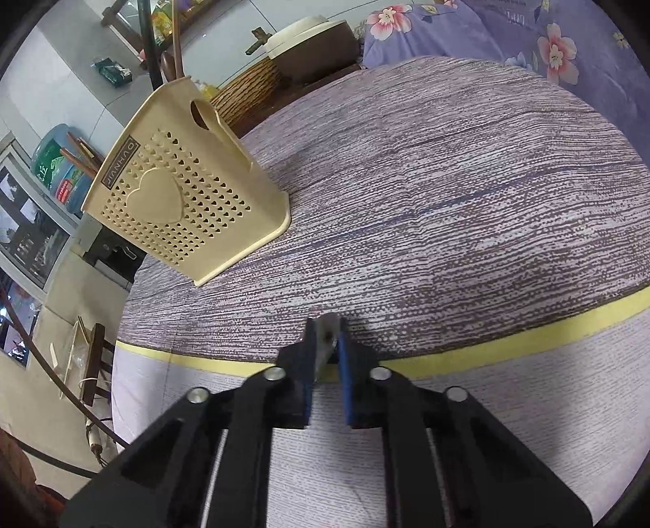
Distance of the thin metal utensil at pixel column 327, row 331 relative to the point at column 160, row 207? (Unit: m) About 0.160 metres
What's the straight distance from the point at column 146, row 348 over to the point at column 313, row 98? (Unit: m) About 0.513 metres
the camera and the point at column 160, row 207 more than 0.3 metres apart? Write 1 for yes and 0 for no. 0
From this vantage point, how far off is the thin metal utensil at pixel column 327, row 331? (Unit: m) About 0.126 metres
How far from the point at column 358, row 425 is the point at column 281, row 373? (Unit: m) About 0.031 metres
